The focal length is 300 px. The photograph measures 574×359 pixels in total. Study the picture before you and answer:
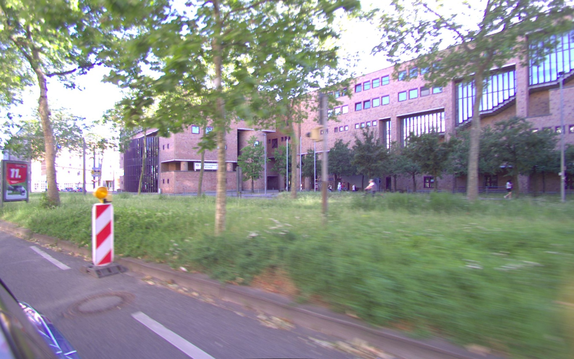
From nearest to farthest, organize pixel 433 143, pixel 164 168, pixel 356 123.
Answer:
1. pixel 433 143
2. pixel 356 123
3. pixel 164 168

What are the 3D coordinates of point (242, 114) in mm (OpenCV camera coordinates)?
(-573, -885, 4231)

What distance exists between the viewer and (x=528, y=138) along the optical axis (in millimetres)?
20666

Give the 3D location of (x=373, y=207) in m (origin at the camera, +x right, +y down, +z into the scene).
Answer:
(4.32, 1.34, 14.15)

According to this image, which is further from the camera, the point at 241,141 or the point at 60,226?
the point at 241,141

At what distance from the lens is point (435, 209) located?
12.5m

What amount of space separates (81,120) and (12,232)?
47.9 m

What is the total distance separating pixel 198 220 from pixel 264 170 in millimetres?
43844

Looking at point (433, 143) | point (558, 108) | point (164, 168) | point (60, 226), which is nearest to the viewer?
point (60, 226)

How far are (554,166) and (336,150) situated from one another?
30.1m

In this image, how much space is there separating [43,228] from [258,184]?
53924 millimetres

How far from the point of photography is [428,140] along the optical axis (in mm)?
23963

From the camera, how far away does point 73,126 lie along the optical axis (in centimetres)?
4942

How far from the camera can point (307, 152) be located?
64.2 m

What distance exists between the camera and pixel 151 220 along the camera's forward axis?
284 inches

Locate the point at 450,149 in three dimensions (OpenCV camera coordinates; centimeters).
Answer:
(1369, -226, 2429)

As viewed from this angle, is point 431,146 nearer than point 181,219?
No

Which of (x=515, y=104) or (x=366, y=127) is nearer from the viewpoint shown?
(x=366, y=127)

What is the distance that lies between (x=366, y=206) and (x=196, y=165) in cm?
4774

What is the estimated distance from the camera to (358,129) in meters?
54.6

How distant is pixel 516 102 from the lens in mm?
37232

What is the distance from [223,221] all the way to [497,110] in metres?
46.1

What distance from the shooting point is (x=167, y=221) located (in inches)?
291
